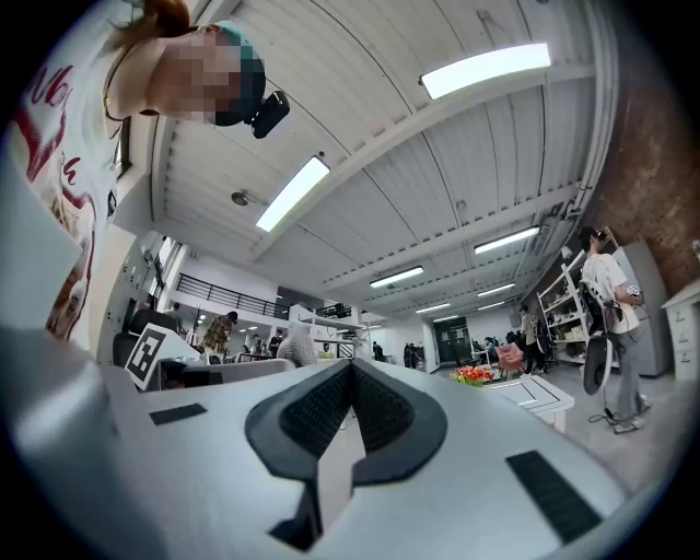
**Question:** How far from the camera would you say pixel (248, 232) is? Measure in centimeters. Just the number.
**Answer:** 255.4

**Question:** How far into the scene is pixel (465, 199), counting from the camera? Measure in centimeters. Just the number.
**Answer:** 201.1

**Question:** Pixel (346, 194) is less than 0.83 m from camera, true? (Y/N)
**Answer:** N

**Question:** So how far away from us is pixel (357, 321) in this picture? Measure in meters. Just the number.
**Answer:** 5.194

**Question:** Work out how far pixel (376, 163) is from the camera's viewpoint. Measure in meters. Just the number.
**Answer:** 1.639

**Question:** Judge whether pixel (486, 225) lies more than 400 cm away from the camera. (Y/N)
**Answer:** N

